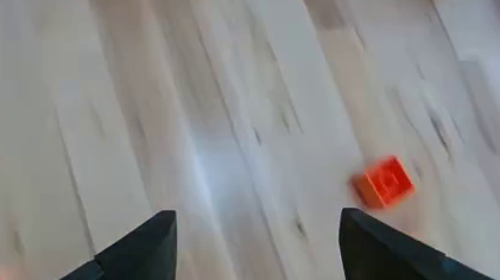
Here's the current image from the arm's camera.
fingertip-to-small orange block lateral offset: Right: 116 mm
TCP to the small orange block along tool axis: 177 mm
